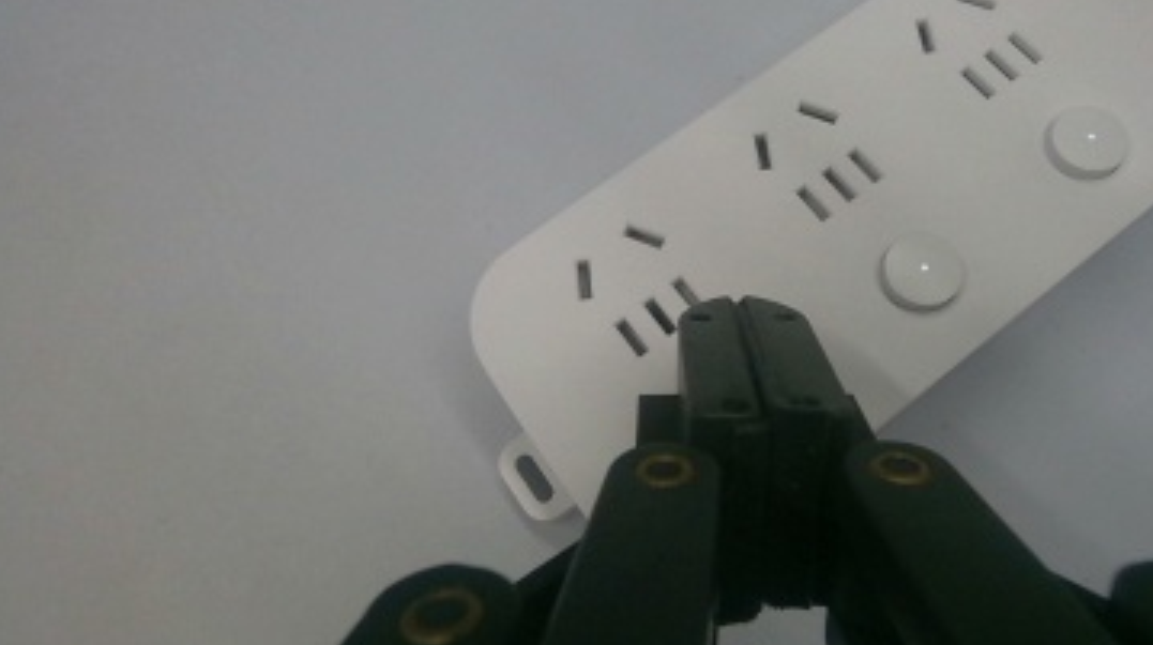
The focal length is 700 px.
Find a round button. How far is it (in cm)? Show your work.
Pixel: (923, 264)
Edges: (881, 272), (965, 272)
Apparent size = 965 - 881 = 84 px
Real size ≈ 1.5 cm
Depth = focal length * real size / apparent size = 700 * 1.5 / 84 = 12.5 cm
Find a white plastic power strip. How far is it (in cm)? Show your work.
Pixel: (929, 162)
Edges: (811, 44), (1005, 324)
Apparent size = sqrt((1005 - 811)^2 + (324 - 44)^2) = 341 px
Real size ≈ 6.5 cm
Depth = focal length * real size / apparent size = 700 * 6.5 / 341 = 13.3 cm
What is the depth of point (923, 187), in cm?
12.9
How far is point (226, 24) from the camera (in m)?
0.186
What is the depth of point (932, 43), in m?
0.138
